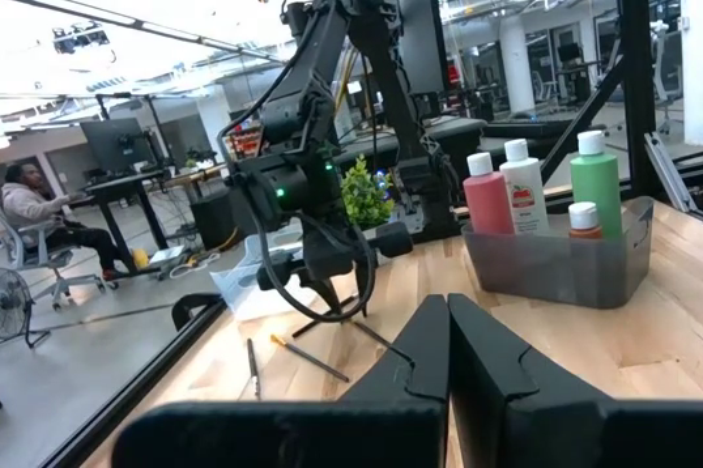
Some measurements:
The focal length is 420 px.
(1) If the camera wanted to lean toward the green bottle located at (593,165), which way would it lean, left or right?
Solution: right
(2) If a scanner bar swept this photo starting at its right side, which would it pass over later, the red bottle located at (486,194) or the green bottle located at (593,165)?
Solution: the red bottle
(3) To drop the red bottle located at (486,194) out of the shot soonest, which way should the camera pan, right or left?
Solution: left
